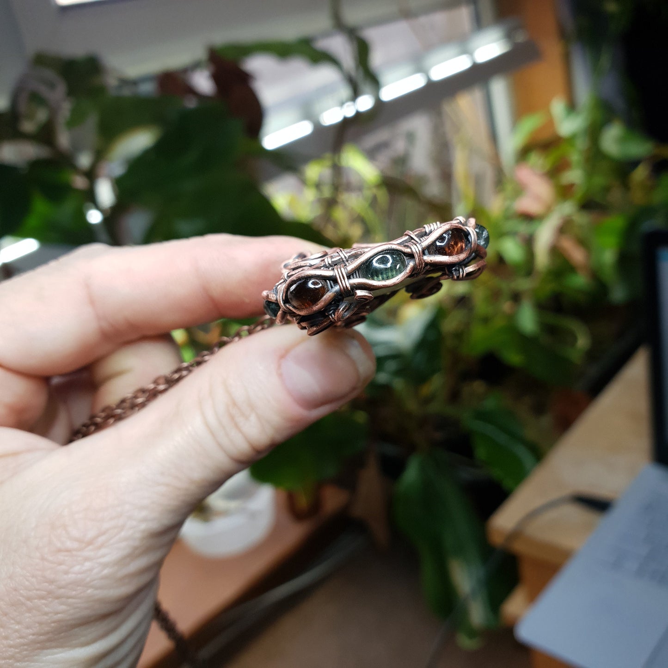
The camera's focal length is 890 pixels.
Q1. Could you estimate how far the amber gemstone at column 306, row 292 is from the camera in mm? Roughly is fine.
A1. 141 millimeters

